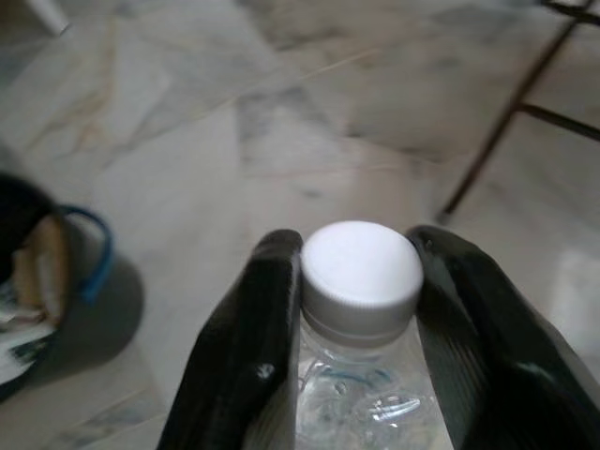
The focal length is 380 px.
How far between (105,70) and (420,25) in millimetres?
743

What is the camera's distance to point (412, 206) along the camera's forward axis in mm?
818

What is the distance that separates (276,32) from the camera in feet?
2.87

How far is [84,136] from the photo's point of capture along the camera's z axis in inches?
32.17

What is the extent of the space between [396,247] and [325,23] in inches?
36.66

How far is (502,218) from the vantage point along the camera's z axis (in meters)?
0.83

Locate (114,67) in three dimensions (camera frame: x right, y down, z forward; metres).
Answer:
(-0.414, -0.346, 0.843)

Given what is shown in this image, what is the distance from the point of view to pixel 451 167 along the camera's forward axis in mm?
841

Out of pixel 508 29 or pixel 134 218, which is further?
pixel 508 29

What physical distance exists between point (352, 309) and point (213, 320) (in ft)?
0.09

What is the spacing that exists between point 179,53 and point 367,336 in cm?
91.4

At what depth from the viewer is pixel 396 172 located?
0.83m

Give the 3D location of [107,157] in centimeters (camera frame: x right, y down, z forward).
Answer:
(-41.3, -13.8, 81.1)

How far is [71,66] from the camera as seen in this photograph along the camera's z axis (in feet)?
2.77

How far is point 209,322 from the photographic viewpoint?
0.218 feet

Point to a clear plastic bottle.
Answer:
[362,282]
